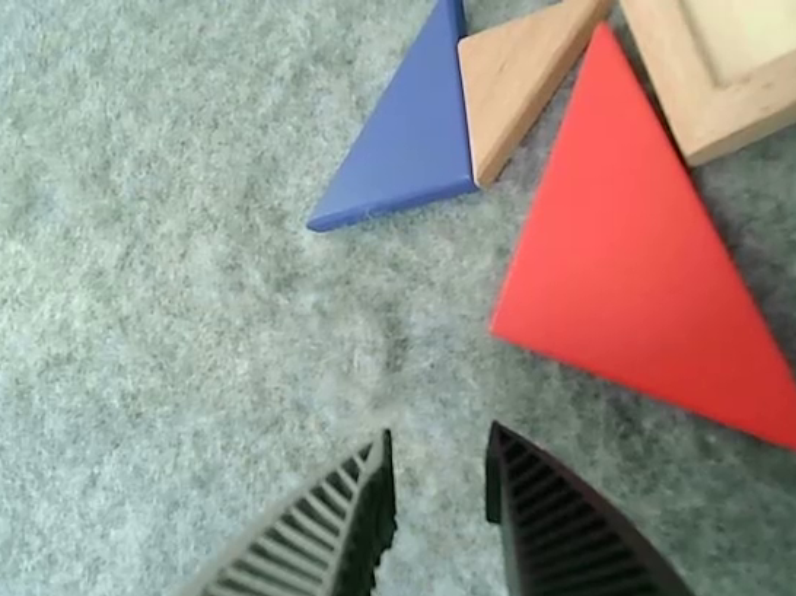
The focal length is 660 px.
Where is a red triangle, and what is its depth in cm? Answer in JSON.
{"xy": [623, 287], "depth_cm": 11.7}
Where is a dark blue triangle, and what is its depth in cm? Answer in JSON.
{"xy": [407, 161], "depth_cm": 13.5}
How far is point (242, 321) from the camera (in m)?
0.15
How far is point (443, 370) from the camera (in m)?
0.14
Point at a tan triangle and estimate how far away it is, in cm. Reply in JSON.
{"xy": [516, 61], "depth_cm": 12.8}
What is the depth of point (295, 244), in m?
0.15
